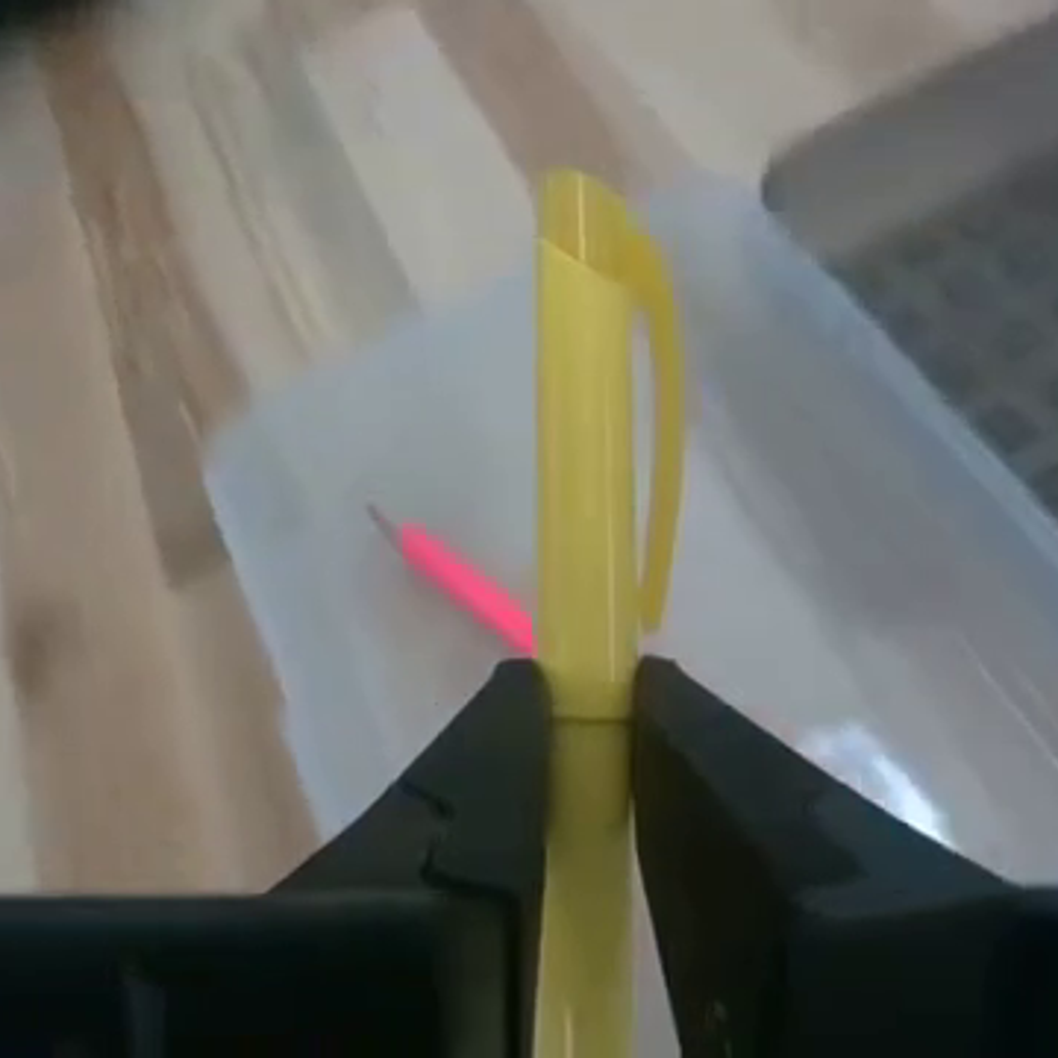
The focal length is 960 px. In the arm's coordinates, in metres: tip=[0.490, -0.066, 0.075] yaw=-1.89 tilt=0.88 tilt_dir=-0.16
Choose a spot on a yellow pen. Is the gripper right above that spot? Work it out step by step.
Yellow pen: at (580, 442)
Going straight down, the gripper lands at: (576, 696)
Error right in the image ≈ 0.003 m
Error up in the image ≈ 0.023 m
Image right, in the arm's axes = (cos(yaw), sin(yaw)) = (cos(-1.89), sin(-1.89)) = (-0.314, -0.949)
Image up, in the arm's axes = (-sin(yaw), cos(yaw)) = (0.949, -0.314)
Move = error right × image right + error up × image up = 0.003 × (-0.314, -0.949) + 0.023 × (0.949, -0.314) = (0.021, -0.010) m
Target = tip + move = (0.490, -0.066) + (0.021, -0.010) = (0.511, -0.076) m
Distance to move = √(0.021² + (-0.010)²) = 0.023 m
Lined up (within 0.02 m)? 0.023 ≥ 0.02, so no
